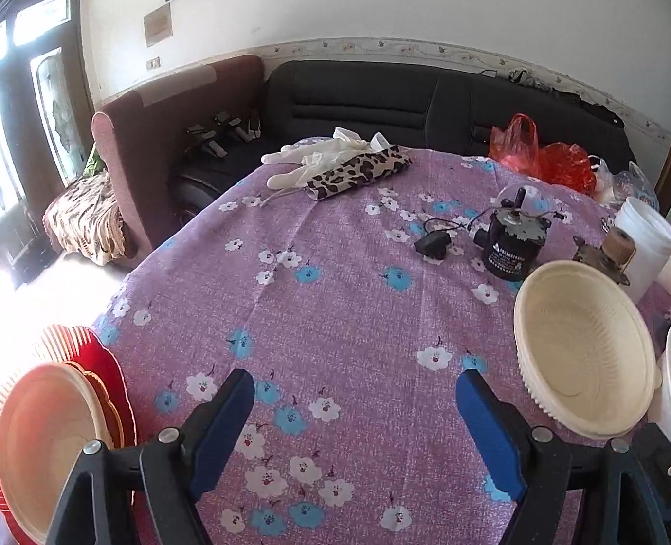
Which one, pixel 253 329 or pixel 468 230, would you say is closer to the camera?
pixel 253 329

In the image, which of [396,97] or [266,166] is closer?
[266,166]

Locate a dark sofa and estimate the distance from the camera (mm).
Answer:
(405, 104), 1131 mm

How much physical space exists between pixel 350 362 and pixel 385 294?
7.5 centimetres

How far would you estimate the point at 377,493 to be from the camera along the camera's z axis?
14.4 cm

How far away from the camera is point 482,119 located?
102.0 centimetres

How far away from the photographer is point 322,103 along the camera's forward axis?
1256mm

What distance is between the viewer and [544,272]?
0.188m

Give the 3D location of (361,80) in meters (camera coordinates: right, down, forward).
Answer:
(0.104, -0.882, 1.160)

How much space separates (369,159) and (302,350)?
293 mm

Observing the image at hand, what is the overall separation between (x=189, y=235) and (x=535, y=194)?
1.593 ft

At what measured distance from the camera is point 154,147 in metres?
0.971

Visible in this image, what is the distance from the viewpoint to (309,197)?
38.6cm

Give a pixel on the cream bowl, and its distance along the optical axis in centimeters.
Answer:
(585, 353), 18.6 centimeters

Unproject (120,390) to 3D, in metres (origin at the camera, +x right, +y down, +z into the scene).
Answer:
(-0.148, 0.076, 0.153)

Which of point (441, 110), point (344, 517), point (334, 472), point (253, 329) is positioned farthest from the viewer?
point (441, 110)

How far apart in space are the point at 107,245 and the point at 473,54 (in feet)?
6.729

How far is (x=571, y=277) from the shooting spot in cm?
19.1

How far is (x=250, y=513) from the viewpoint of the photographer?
0.135 m
